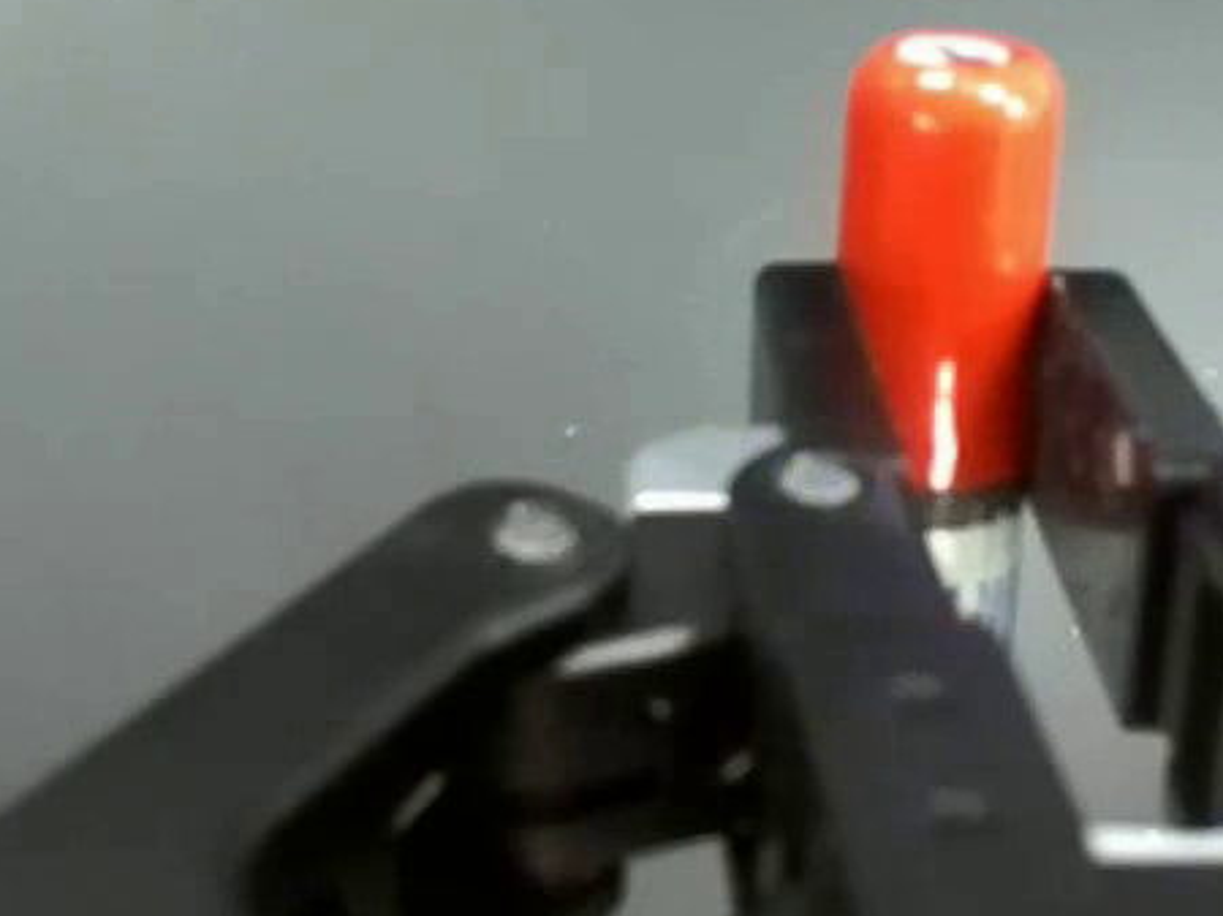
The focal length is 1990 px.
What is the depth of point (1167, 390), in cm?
14.6
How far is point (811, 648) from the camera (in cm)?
10.2
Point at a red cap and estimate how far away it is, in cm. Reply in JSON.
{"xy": [955, 91], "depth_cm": 16.3}
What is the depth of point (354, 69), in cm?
37.7
